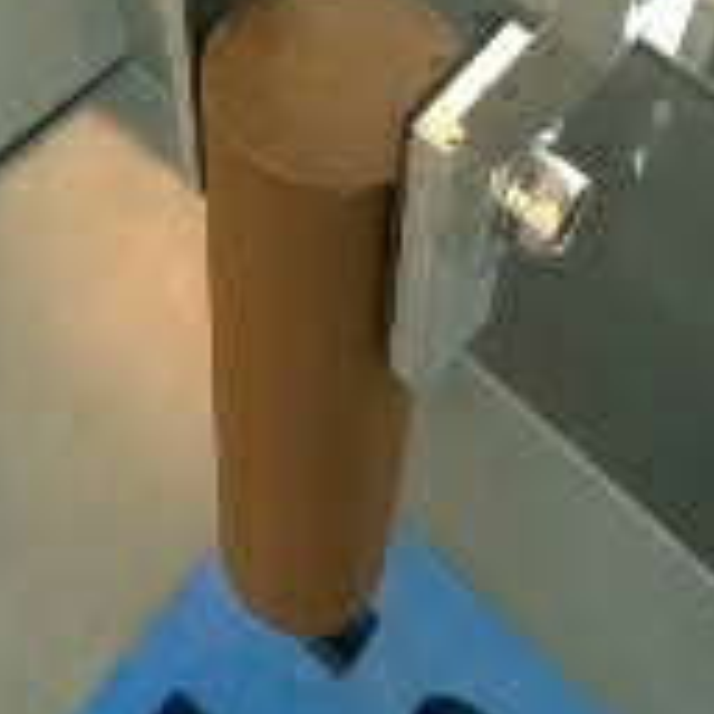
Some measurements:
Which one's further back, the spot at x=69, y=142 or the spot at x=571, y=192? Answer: the spot at x=69, y=142
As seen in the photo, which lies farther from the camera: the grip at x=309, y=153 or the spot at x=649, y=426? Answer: the spot at x=649, y=426
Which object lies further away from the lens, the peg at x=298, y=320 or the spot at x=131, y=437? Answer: the spot at x=131, y=437
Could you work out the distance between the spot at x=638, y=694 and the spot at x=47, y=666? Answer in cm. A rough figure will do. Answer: about 27 centimeters
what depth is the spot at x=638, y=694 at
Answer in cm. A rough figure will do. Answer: about 40 centimeters
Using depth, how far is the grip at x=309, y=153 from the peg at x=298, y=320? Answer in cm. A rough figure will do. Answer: about 2 centimeters
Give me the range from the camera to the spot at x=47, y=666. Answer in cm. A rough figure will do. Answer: about 38 centimeters
